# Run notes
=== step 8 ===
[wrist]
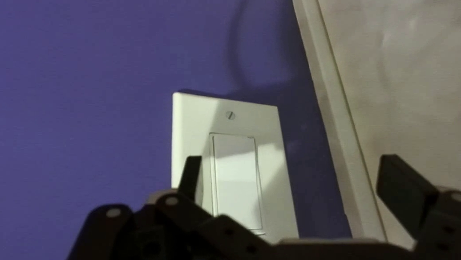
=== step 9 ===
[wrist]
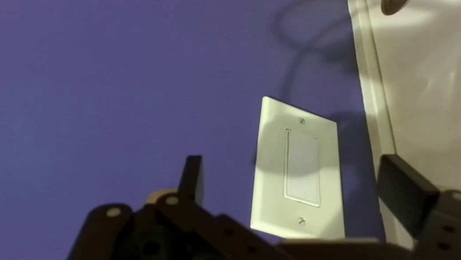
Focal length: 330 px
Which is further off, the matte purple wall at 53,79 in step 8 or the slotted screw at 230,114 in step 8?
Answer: The slotted screw.
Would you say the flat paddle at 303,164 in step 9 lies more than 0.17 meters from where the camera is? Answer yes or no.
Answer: Yes.
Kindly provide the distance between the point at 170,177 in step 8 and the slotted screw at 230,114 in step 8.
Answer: 0.06 meters.
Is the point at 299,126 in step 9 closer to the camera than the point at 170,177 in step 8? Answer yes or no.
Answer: No.
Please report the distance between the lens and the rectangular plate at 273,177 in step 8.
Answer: 0.22 meters.
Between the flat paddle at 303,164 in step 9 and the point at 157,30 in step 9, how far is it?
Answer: 0.17 meters.
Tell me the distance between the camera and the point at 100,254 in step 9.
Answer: 0.09 meters.
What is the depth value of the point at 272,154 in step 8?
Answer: 0.22 meters.
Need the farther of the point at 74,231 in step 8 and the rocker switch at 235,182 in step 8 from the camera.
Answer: The rocker switch at 235,182 in step 8.
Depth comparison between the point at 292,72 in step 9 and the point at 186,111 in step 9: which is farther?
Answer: The point at 292,72 in step 9.
